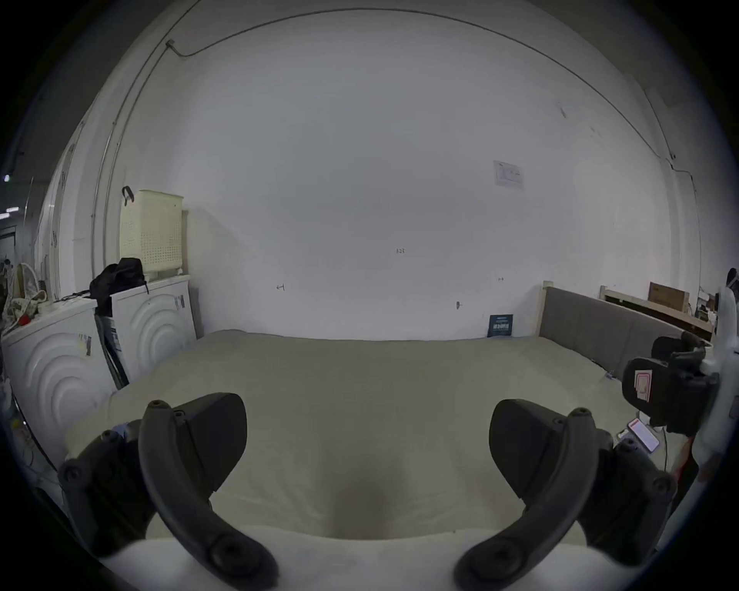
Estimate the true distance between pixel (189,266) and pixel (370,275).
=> around 1.176 m
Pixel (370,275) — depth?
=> around 1.114 m
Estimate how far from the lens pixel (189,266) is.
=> around 1.100 m
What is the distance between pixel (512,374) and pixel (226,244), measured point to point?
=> around 1.571 m
